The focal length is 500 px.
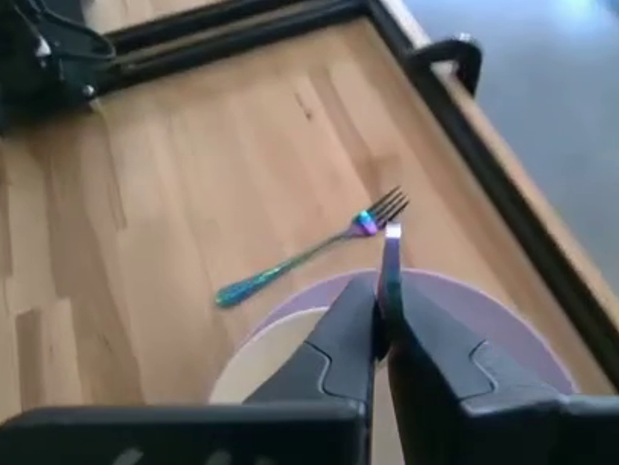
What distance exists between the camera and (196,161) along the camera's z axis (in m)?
0.483

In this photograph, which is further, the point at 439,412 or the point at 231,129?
the point at 231,129

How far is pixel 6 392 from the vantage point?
1.279 ft

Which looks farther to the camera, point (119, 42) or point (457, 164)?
point (119, 42)

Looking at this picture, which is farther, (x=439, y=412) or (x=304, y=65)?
(x=304, y=65)

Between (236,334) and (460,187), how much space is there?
0.771 feet

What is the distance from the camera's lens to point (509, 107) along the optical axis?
1.611m

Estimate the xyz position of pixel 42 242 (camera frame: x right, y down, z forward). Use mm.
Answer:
(-238, 8, 453)

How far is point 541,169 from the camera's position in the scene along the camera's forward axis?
1477 mm

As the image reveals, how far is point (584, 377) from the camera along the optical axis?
351 millimetres

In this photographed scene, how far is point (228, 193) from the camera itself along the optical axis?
462 millimetres

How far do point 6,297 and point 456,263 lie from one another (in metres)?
0.379

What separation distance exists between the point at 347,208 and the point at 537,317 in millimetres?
180

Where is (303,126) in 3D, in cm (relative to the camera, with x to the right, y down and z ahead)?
(-0.5, -10.7, 49.4)

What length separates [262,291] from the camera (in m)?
0.412

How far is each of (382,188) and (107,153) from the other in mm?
274

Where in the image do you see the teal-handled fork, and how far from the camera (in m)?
(303, 259), 0.420 m

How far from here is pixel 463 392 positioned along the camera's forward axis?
0.060 meters
